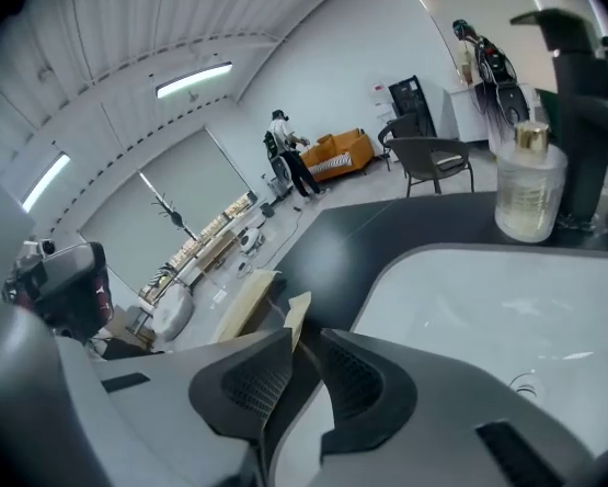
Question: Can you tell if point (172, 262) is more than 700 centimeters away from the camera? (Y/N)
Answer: N

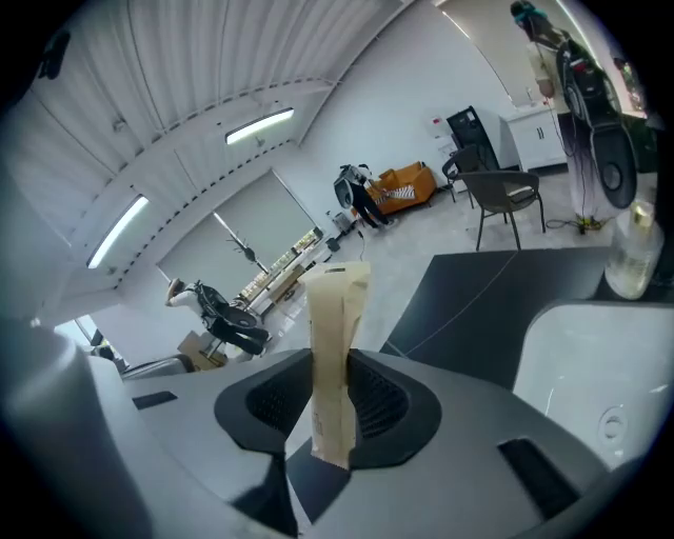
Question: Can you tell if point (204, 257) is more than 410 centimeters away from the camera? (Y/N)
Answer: N

